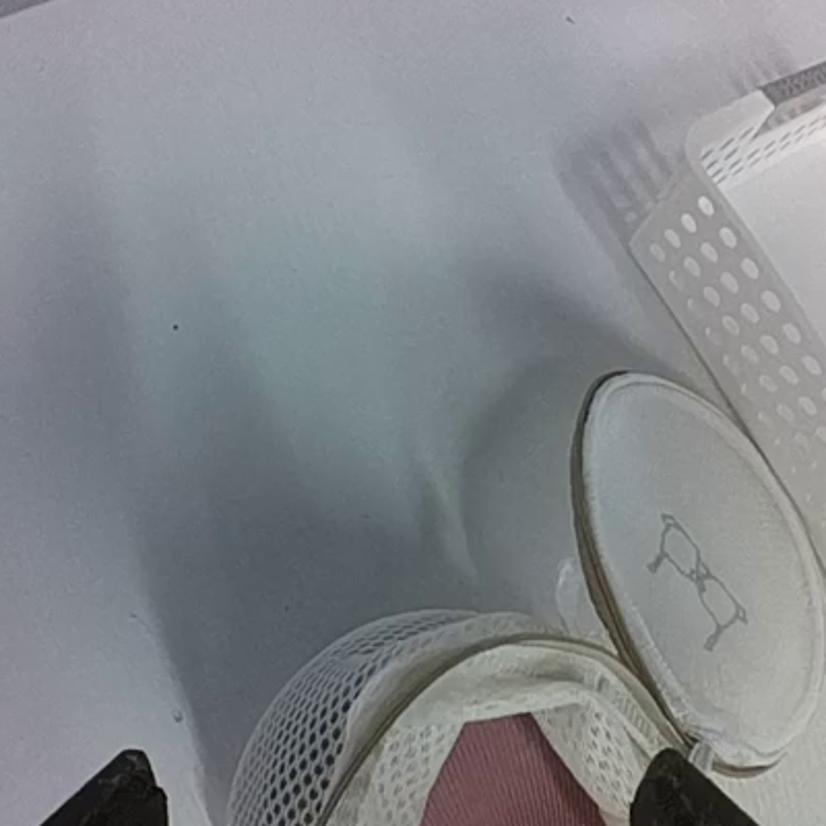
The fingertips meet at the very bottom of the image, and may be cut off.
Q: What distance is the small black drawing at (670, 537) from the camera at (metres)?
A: 0.241
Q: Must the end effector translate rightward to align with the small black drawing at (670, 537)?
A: Yes.
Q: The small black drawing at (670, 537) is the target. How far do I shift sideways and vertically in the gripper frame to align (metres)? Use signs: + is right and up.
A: [0.095, -0.050]
